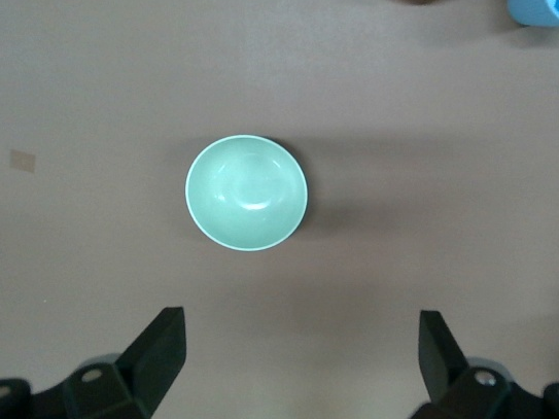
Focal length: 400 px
To fit around the green bowl, the fingers should spread 13.9 centimetres.
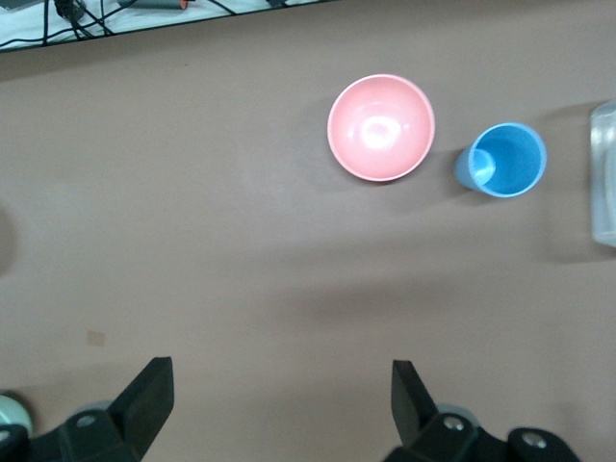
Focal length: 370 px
To fit around the pink bowl, the fingers should spread 13.8 centimetres.
